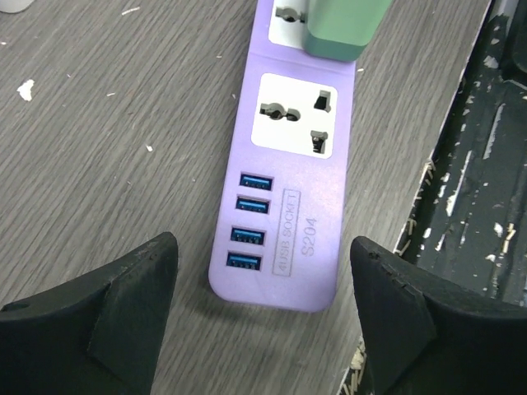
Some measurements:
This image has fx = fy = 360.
To bring the tool in line with the green plug at column 342, row 22, nudge it right.
Along the tool axis, the green plug at column 342, row 22 sits beyond the tool tip by 2.2 in.
The gap from the gripper tips to the purple socket strip at column 275, row 255 is around 0.7 in.
